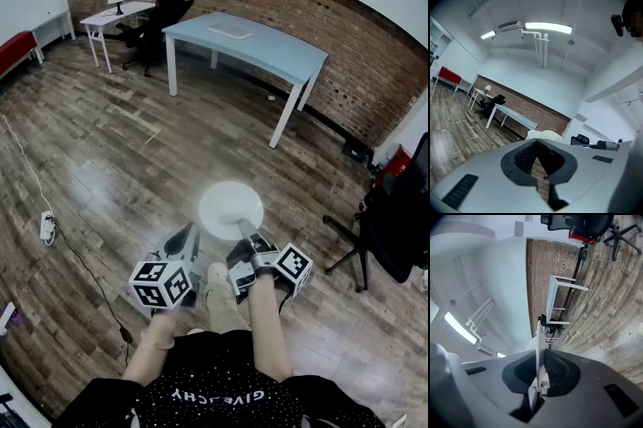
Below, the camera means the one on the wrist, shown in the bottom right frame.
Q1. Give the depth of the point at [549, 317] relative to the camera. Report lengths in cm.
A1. ~171.0 centimeters

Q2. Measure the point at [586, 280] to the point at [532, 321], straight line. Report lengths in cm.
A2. ~269.2 centimeters

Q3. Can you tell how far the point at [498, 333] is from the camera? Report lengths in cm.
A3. ~332.3 centimeters

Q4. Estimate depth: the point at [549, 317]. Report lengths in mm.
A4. ~1702 millimeters

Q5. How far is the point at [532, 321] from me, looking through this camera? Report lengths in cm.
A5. ~317.2 centimeters

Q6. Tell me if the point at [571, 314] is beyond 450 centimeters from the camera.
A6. no

